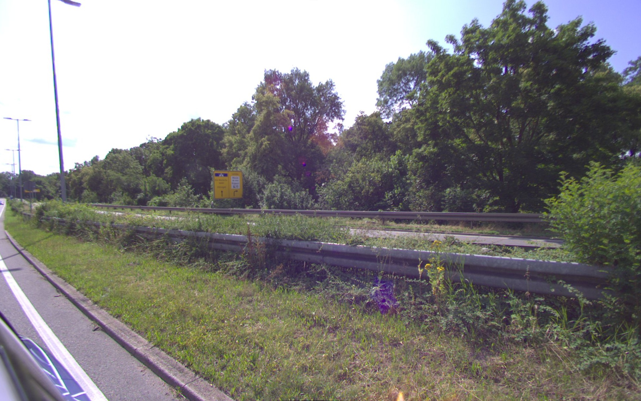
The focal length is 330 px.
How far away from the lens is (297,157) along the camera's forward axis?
38.1 metres

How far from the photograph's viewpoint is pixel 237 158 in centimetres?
5043

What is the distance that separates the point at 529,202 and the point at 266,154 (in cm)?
2610

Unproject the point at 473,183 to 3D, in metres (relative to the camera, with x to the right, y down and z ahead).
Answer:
(7.23, -0.68, 15.25)

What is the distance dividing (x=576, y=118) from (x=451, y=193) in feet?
17.4

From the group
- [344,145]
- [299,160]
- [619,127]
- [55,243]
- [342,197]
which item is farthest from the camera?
[344,145]

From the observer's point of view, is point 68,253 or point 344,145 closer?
point 68,253

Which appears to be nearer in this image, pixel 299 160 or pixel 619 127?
pixel 619 127

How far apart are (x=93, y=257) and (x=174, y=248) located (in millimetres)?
2317

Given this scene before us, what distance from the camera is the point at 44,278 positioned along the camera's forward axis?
657 centimetres

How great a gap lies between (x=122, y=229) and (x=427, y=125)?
1335cm

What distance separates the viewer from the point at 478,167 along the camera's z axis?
15789mm

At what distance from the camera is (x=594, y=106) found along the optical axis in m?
11.9

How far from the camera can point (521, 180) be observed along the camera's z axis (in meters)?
15.0

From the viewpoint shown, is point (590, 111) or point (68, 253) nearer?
point (68, 253)

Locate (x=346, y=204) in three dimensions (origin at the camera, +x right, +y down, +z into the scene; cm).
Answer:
(210, 31, 2243)

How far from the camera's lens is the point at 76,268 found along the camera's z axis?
274 inches

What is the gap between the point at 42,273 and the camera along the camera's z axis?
22.8 feet

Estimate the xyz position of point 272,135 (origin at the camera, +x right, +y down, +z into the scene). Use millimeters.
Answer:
(-4308, -6121, 33090)

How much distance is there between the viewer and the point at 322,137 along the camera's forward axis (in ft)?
132

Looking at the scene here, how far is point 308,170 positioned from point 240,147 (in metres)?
9.27

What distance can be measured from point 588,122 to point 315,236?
13576 mm

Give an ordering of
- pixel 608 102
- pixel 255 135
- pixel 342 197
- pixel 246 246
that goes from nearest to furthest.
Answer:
pixel 246 246 → pixel 608 102 → pixel 342 197 → pixel 255 135
